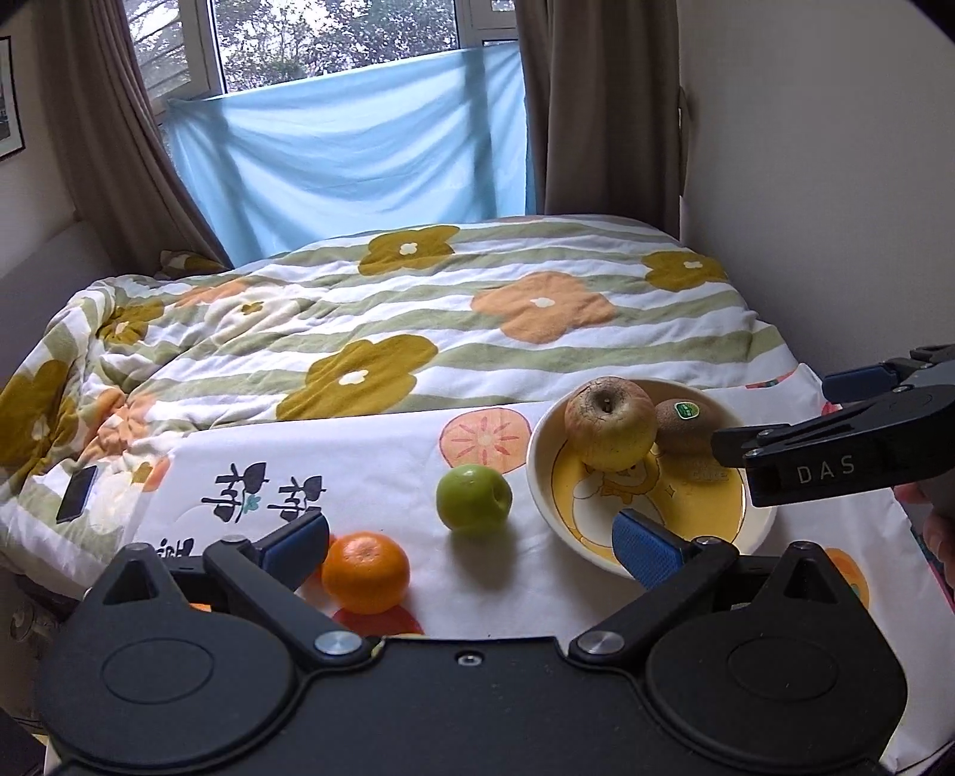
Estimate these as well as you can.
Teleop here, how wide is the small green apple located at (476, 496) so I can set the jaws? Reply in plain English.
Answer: Something like 5.3 centimeters.
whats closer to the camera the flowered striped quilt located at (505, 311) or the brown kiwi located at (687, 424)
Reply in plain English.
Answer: I'd say the brown kiwi.
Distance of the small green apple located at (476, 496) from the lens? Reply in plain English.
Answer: I'd say 29.7 centimeters.
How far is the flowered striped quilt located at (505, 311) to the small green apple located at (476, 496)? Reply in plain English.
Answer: The distance is about 65.3 centimeters.
